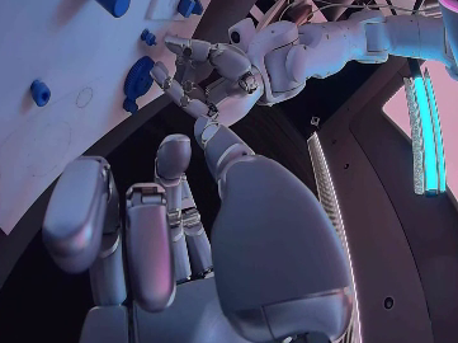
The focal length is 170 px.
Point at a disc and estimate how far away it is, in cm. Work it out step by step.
Position in the image: (138, 78)
Edge pixels: (130, 97), (149, 58)
Size in the image = √((149 − 130)² + (97 − 58)²) = 43 px
Real size ≈ 5.7 cm
Depth = focal length × real size ÷ size in the image = 170 × 5.7 ÷ 43 = 22.5 cm
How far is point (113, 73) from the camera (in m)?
0.184
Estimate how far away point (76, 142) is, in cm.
18.7
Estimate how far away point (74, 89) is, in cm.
13.5
